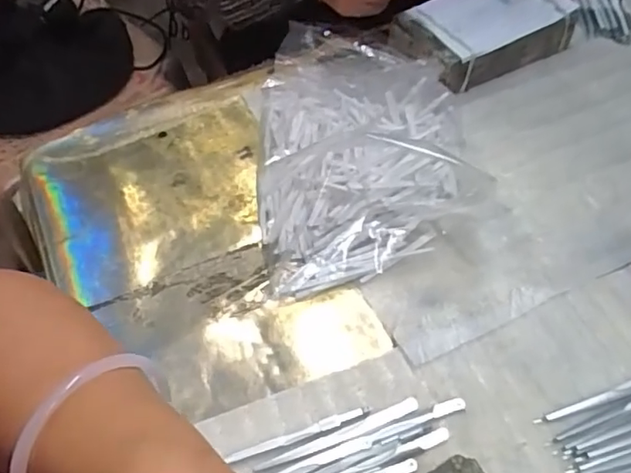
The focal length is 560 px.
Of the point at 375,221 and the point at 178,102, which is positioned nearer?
the point at 375,221

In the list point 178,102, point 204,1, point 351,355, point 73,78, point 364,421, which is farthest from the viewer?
point 73,78

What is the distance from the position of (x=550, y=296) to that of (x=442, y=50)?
24.7 centimetres

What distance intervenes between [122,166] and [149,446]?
1.194 feet

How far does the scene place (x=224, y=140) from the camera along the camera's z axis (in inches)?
19.70

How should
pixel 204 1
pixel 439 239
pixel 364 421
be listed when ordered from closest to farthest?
pixel 364 421 < pixel 439 239 < pixel 204 1

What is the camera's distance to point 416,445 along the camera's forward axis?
32.5cm

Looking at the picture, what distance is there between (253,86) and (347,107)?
12.2cm

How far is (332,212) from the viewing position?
1.301 feet

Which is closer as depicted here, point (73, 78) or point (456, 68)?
point (456, 68)

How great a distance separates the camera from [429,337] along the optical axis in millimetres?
367

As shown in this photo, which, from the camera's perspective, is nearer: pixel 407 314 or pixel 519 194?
pixel 407 314

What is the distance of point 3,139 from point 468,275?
665 mm

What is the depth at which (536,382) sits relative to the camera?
0.347 meters

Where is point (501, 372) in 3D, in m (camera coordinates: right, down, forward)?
(0.118, 0.086, 0.353)

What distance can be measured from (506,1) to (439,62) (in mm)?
132

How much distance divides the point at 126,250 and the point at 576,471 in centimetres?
33.3

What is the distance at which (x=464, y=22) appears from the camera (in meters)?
0.529

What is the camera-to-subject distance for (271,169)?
1.420ft

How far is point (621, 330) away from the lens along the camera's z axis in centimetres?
36.5

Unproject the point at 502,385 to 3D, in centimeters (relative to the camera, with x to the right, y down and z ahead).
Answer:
(11.7, 9.3, 34.7)

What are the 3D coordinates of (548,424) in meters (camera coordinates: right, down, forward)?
(0.138, 0.111, 0.329)

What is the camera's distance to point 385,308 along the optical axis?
386 millimetres
